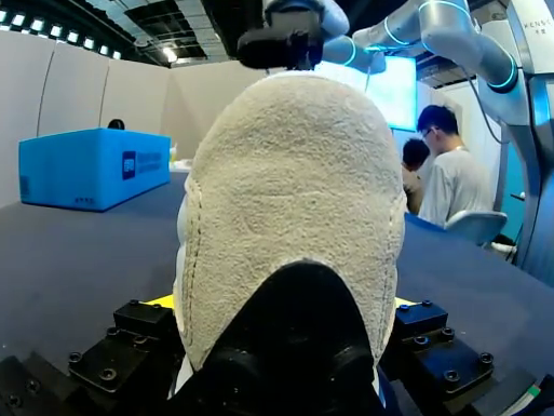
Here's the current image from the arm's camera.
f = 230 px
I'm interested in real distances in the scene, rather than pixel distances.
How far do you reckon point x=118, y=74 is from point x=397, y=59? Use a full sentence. The real-world distance between point x=118, y=74 and point x=397, y=59 is approximately 2.71 m.
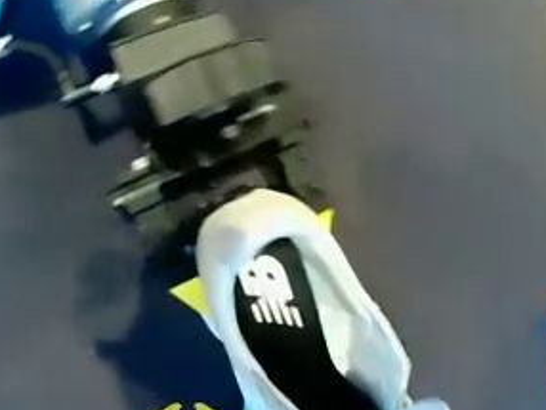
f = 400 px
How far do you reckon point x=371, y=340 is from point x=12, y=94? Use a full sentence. The real-world distance between point x=371, y=340 and point x=12, y=94 is approximately 0.32 m.
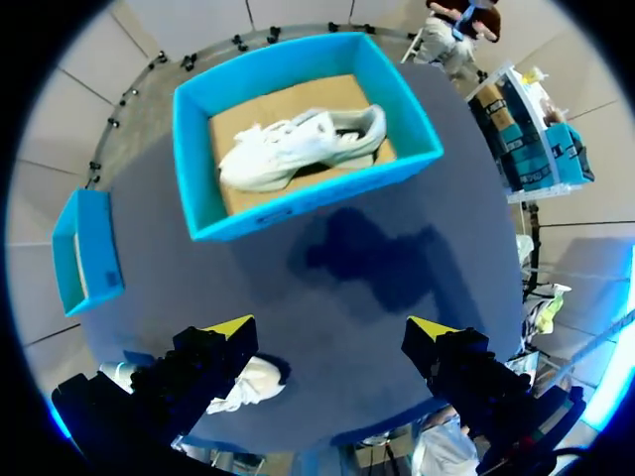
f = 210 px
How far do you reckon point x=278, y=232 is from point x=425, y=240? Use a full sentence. The real-world distance between point x=278, y=232 and point x=425, y=240 is approximately 0.29 m.
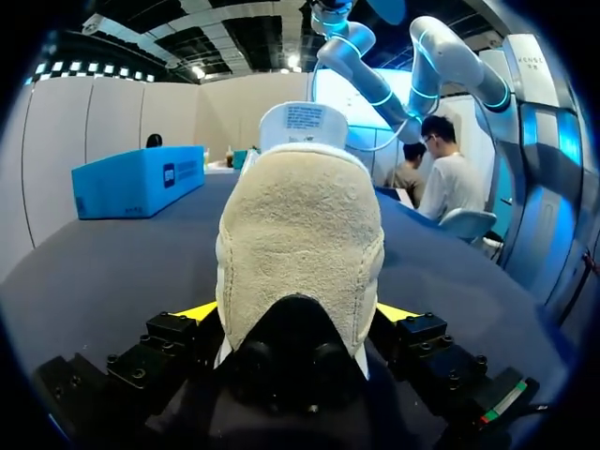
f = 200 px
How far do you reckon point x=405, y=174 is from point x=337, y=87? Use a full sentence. The real-world distance between point x=405, y=174 and point x=337, y=87 is approximately 1.08 m.
